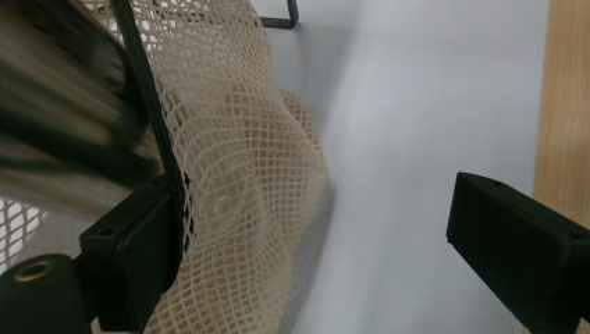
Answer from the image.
Estimate depth: pixel (477, 279). A rough figure will do.
19 cm
Estimate depth: pixel (373, 298). A rough figure will do.
20 cm
Estimate depth: pixel (338, 316). A rough figure will do.
20 cm
Estimate depth: pixel (372, 67). A rough figure will do.
29 cm
Estimate depth: pixel (297, 68). A rough figure will do.
31 cm
Estimate depth: pixel (494, 131). A rough figure will do.
23 cm
Along the viewing direction, how far away is pixel (415, 14)? A rough figure will do.
30 cm
